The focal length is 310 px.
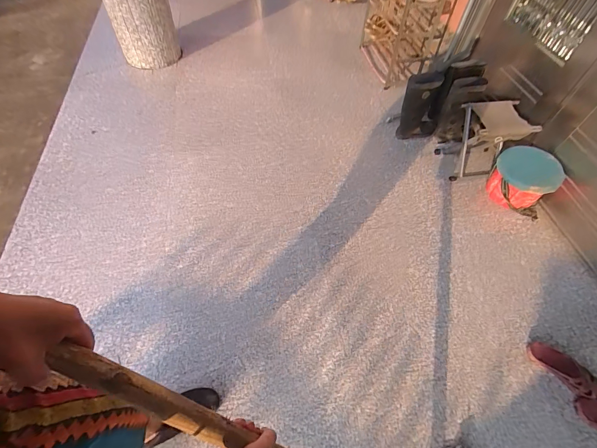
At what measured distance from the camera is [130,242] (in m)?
1.285

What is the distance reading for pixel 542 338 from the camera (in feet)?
3.715

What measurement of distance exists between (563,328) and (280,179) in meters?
1.278

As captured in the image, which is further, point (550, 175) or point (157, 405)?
point (550, 175)

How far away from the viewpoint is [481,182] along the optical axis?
1.570 metres

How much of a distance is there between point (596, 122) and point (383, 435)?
146.4 centimetres

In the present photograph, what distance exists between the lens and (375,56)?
2.400m

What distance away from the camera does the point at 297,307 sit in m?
1.136

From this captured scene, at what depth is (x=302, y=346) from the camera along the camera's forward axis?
1055mm

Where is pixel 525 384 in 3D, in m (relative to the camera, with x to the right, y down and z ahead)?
(0.750, 0.528, 1.040)

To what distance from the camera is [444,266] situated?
4.199 ft

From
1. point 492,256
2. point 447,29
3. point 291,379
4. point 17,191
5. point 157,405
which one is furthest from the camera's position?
point 447,29

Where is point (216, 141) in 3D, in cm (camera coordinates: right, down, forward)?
(-44.0, -44.0, 168.8)

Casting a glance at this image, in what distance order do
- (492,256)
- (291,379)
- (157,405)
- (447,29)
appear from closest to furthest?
(157,405), (291,379), (492,256), (447,29)

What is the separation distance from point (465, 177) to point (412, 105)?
448mm

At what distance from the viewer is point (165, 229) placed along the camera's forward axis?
4.358 ft

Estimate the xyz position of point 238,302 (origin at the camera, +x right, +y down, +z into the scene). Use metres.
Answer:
(-0.219, 0.285, 1.142)

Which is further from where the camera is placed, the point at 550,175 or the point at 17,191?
the point at 17,191

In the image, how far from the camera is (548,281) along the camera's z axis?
1272 mm

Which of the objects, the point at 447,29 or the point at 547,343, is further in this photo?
the point at 447,29

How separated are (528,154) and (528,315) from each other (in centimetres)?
72.9

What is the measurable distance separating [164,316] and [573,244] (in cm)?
172.7

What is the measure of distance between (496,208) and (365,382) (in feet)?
3.398
